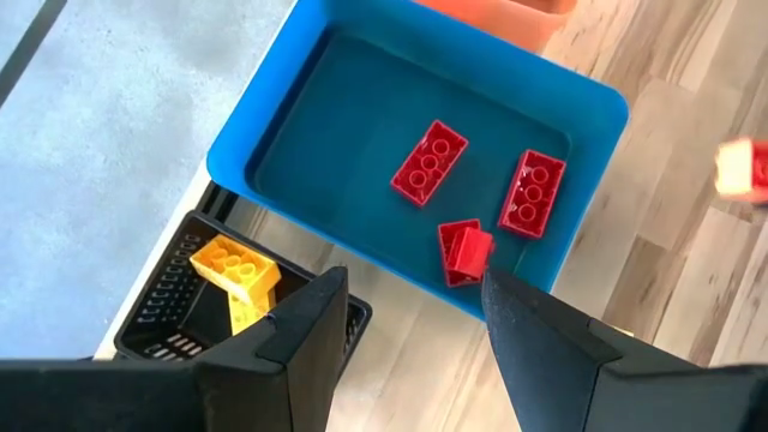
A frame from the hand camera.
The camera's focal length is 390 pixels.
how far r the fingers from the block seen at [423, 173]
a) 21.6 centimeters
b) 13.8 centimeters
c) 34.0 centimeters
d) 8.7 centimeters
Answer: a) 21.6 centimeters
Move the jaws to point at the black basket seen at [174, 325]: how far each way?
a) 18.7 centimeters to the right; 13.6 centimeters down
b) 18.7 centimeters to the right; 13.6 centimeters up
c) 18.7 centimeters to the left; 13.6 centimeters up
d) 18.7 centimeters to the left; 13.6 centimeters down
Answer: d) 18.7 centimeters to the left; 13.6 centimeters down
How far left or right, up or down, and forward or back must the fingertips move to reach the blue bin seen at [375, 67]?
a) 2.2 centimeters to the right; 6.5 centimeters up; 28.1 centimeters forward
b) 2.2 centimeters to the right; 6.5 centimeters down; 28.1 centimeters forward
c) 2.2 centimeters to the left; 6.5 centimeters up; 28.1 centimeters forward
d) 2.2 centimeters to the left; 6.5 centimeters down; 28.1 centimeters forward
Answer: c) 2.2 centimeters to the left; 6.5 centimeters up; 28.1 centimeters forward
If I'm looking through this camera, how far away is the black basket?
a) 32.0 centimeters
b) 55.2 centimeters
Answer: a) 32.0 centimeters
